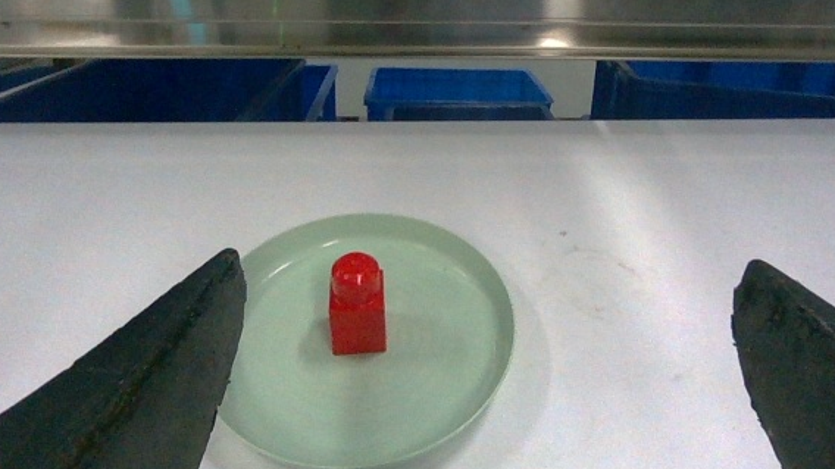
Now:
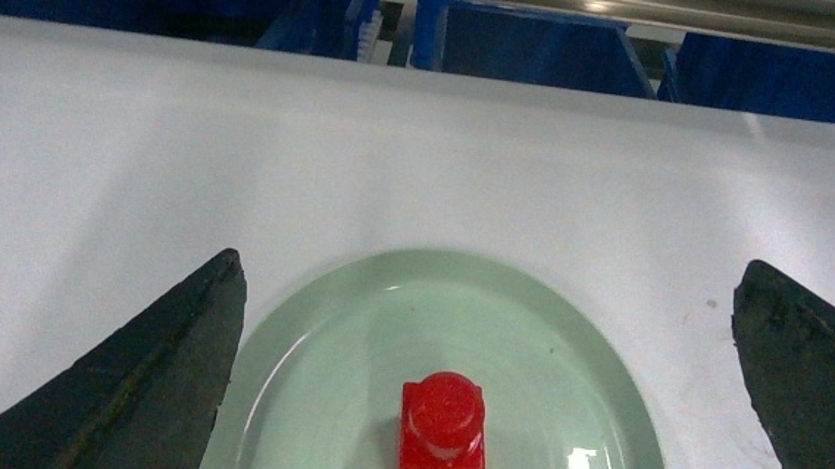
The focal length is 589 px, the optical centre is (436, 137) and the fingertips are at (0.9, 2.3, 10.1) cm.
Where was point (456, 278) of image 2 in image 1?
[375, 232]
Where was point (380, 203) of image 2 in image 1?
[325, 201]
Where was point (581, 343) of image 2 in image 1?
[462, 258]
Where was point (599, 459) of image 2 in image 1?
[474, 323]
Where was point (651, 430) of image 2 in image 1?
[508, 300]
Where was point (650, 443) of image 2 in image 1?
[508, 308]
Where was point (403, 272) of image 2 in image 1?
[337, 233]
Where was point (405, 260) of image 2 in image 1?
[338, 224]
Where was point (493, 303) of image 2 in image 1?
[401, 245]
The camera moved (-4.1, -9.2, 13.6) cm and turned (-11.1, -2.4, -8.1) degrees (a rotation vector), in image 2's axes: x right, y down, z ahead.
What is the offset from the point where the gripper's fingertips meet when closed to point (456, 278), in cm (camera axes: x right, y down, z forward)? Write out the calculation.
Match in image 1: (375, 232)
Lens distortion: small
With the camera's turn undone = (375, 232) rotated by (11.1, 2.4, 8.1) degrees = (396, 110)
Parallax in y = 110 - 278 = -168 px
Pixels from centre = 110 - 137 = -27 px
Depth = (focal length × move down - pixels from centre × move ahead) / parallax = (589 × (-9.2) - (-27) × 13.6) / (-168) = (-5418.8 - (-367.2)) / (-168) = -5051.6 / (-168) = 30.1 cm
Right of the camera = (x - centre x) × depth / focal length = (456 - 436) × 30.1 / 589 = 1.0 cm
Down from the camera = (y - centre y) × depth / focal length = (278 - 137) × 30.1 / 589 = 7.2 cm
From the fingertips = (right, down, depth) - fingertips = (1.0, 7.2, 30.1) - (0.9, 2.3, 10.1) = (0.1, 4.9, 20.0) cm
If I closed now, would that point be between the fingertips? no
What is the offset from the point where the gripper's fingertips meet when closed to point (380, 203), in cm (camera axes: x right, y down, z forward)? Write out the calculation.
Match in image 1: (325, 201)
Lens distortion: small
With the camera's turn undone = (325, 201) rotated by (11.1, 2.4, 8.1) degrees = (351, 72)
Parallax in y = 72 - 203 = -131 px
Pixels from centre = 72 - 137 = -65 px
Depth = (focal length × move down - pixels from centre × move ahead) / parallax = (589 × (-9.2) - (-65) × 13.6) / (-131) = (-5418.8 - (-884)) / (-131) = -4534.8 / (-131) = 34.6 cm
Right of the camera = (x - centre x) × depth / focal length = (380 - 436) × 34.6 / 589 = -3.3 cm
Down from the camera = (y - centre y) × depth / focal length = (203 - 137) × 34.6 / 589 = 3.9 cm
From the fingertips = (right, down, depth) - fingertips = (-3.3, 3.9, 34.6) - (0.9, 2.3, 10.1) = (-4.2, 1.6, 24.5) cm
If I closed now, would that point be between the fingertips? no
